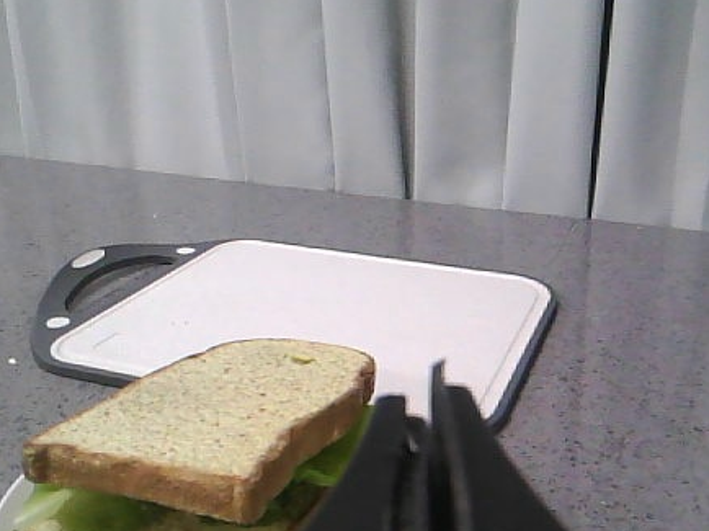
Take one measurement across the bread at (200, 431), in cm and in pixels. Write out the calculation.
Physical span ≈ 12.7 cm
Edge pixels: (44, 431), (343, 431)
Apparent span = 343 − 44 = 299 px
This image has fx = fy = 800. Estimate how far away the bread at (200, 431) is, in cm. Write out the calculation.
Distance from the camera = focal length × physical span ÷ apparent span = 800 × 12.7 ÷ 299 = 34.0 cm
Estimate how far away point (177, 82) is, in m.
0.924
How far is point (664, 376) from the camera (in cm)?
51.3
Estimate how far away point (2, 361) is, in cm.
53.3
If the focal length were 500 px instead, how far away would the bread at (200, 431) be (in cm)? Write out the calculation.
Distance from the camera = focal length × physical span ÷ apparent span = 500 × 12.7 ÷ 299 = 21.2 cm
